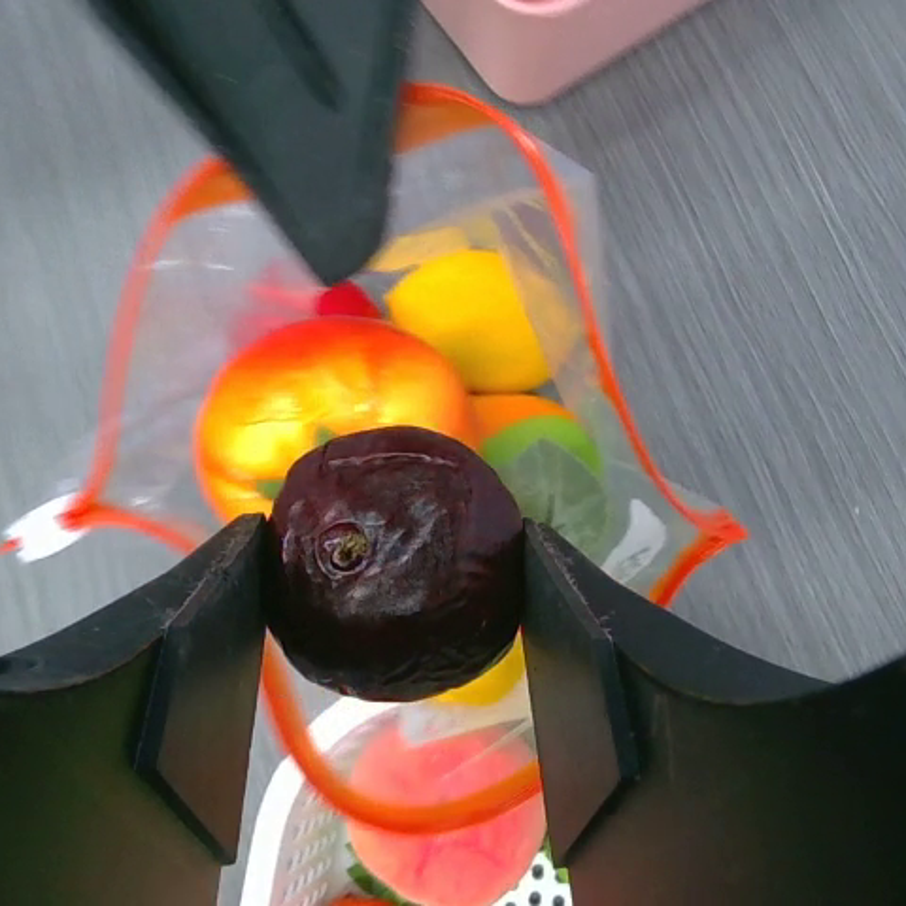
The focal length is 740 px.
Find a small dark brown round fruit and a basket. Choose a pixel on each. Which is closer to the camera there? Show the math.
Small dark brown round fruit: at (397, 552), depth: about 12.4 cm
Basket: at (301, 859), depth: about 29.1 cm
Comparison: 12.4 < 29.1
Answer: small dark brown round fruit
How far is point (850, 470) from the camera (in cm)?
36.1
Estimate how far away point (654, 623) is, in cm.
9.2
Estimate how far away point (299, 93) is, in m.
0.13
